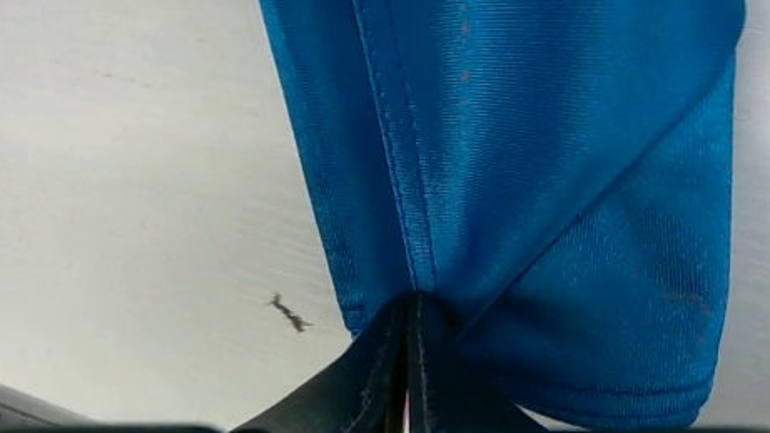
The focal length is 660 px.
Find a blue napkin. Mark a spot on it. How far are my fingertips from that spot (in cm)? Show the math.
Where the fingertips would meet: at (409, 314), depth ≈ 14.9 cm
Blue napkin: at (505, 5), depth ≈ 11.4 cm
Forward = object depth − fingertip depth = 11.4 − 14.9 = -3.5 cm
Right of the fingertips ≈ 1.8 cm
Down from the fingertips ≈ -5.8 cm
Distance = √(forward² + right² + down²) = √((-3.5)² + 1.8² + (-5.8)²) = 7.0 cm
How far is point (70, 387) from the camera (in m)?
0.213
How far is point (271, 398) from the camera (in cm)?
18.7
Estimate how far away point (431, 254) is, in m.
0.139
